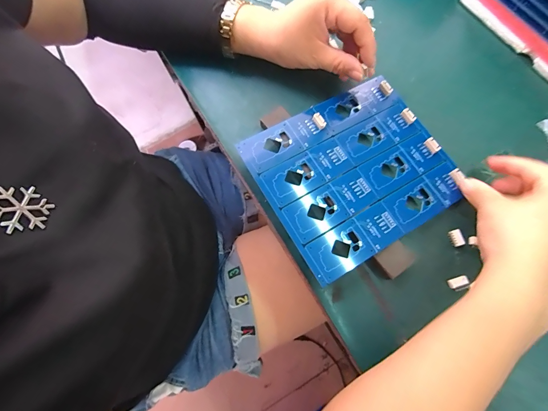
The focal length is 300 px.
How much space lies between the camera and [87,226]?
0.178 meters

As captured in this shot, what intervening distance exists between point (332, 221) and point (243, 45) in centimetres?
20.9

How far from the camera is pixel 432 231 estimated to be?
12.00 inches

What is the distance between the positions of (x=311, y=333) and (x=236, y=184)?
761 mm

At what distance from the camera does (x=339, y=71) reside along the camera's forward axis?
0.303m

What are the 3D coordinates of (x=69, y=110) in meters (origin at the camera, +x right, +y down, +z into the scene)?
(-0.130, -0.060, 0.191)

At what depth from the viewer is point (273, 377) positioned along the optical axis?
3.347ft

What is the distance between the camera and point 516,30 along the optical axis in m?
0.347

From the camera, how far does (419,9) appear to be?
0.384m

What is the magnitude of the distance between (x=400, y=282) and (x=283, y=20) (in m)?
0.277

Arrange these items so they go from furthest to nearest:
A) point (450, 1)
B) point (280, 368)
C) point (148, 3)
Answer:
point (280, 368), point (450, 1), point (148, 3)

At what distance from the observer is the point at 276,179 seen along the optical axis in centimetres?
29.3

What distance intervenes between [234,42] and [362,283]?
0.280 meters

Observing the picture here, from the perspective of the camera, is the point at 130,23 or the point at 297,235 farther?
the point at 130,23

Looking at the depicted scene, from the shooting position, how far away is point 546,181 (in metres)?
0.236

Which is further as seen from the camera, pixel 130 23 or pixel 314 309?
pixel 314 309

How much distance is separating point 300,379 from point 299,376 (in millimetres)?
10

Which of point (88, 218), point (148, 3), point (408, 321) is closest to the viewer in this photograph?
point (88, 218)

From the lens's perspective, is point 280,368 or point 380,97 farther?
point 280,368

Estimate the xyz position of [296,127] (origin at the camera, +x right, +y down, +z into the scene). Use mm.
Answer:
(23, -81, 316)

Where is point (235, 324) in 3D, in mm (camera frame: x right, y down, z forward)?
(-48, 146, 371)

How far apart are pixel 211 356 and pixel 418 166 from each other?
335 mm

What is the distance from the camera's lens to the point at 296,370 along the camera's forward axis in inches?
40.65
